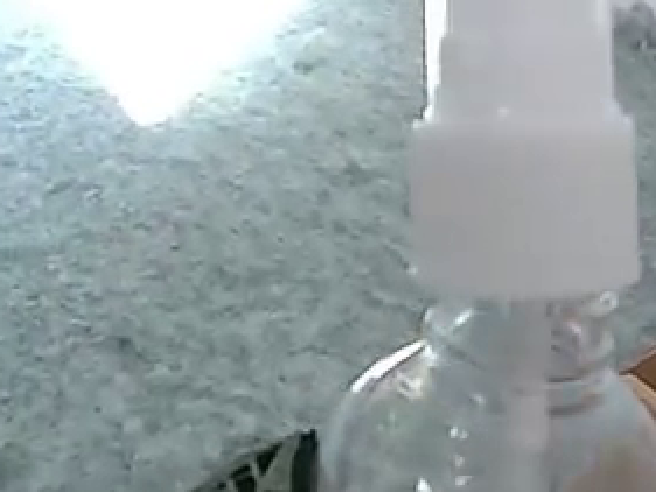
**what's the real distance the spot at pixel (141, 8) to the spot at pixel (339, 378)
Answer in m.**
0.241 metres

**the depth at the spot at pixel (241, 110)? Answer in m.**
0.433 metres

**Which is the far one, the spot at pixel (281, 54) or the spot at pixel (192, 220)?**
the spot at pixel (281, 54)

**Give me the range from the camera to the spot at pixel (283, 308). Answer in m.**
0.343 metres

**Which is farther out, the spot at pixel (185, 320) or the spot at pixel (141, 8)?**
the spot at pixel (141, 8)

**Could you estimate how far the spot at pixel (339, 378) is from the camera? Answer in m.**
0.320 metres

